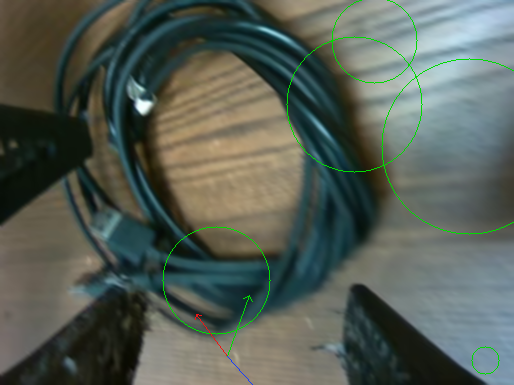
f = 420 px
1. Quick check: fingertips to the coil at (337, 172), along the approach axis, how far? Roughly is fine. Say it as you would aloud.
Four centimetres
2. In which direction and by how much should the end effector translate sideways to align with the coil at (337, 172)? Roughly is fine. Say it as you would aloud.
Right three centimetres
